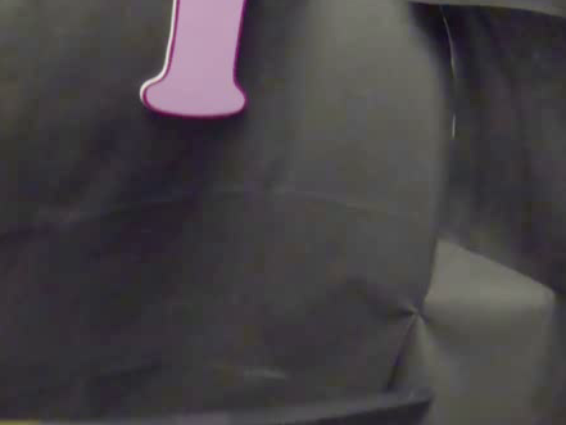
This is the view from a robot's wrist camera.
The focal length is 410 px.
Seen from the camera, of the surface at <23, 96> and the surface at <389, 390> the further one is the surface at <389, 390>.
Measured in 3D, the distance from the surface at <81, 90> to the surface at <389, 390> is 668 millimetres.
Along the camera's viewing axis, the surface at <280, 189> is 561 millimetres out.
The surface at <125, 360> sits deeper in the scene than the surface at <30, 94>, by 185 millimetres.
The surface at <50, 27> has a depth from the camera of 367 millimetres.
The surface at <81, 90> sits 411 millimetres from the camera.
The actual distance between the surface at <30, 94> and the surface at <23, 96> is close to 8 millimetres.
